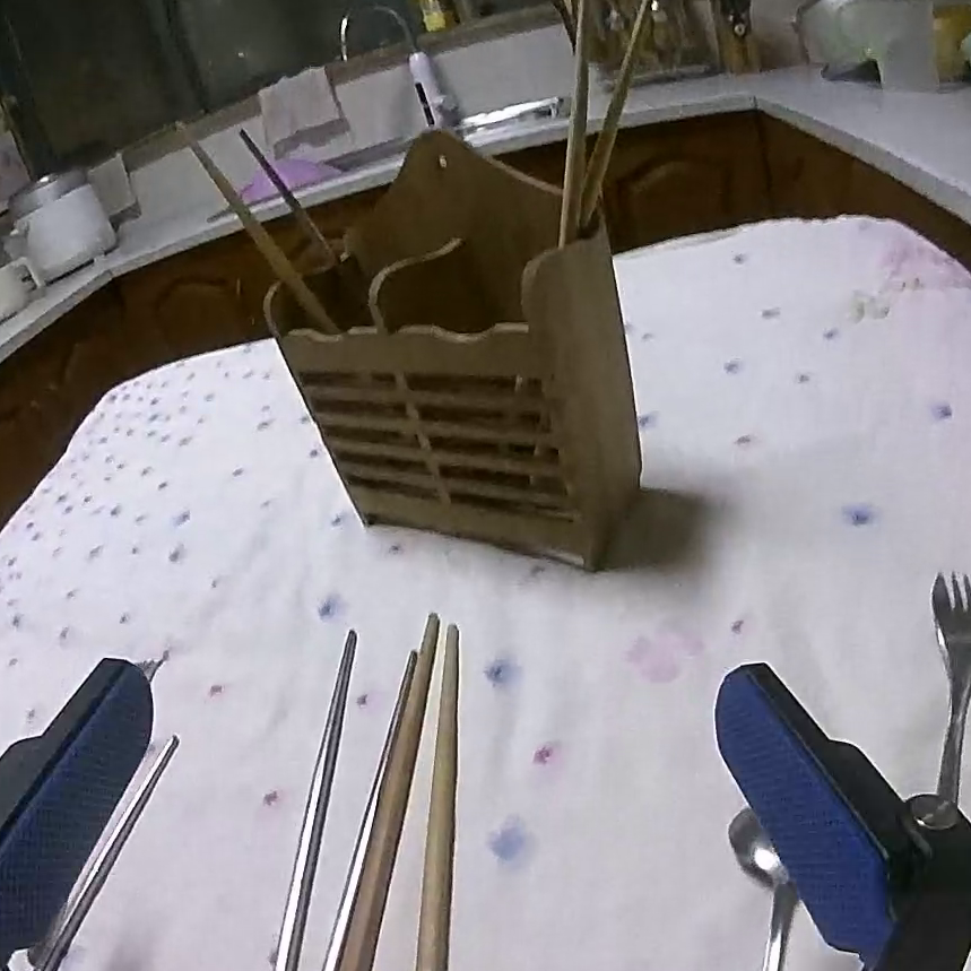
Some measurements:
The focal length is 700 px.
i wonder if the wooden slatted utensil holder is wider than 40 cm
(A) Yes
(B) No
(B) No
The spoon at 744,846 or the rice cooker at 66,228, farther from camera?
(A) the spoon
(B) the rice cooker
(B) the rice cooker
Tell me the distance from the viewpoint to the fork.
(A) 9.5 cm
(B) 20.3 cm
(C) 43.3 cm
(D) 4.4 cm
(B) 20.3 cm
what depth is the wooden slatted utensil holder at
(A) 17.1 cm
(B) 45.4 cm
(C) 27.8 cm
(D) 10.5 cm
(C) 27.8 cm
